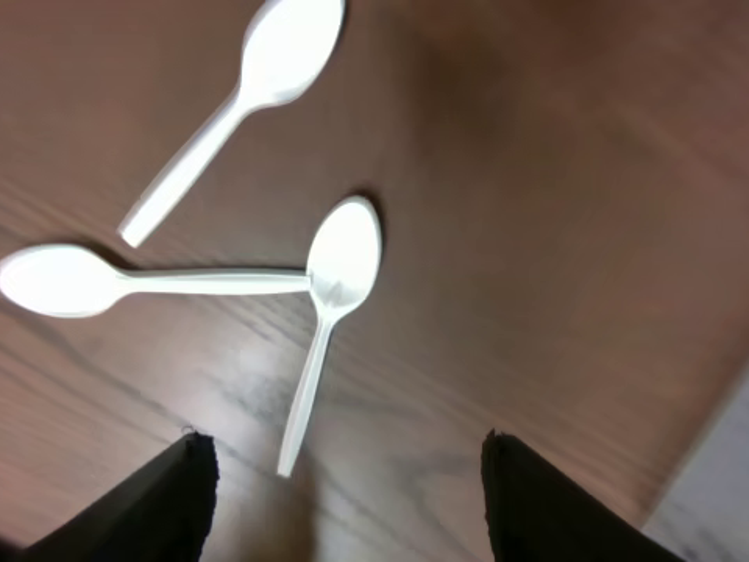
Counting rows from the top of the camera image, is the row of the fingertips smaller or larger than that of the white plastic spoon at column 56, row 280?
Larger.

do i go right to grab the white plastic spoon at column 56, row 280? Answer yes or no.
No.

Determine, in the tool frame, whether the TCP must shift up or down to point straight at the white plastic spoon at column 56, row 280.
down

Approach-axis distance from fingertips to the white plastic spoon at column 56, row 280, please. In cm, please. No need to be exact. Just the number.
19

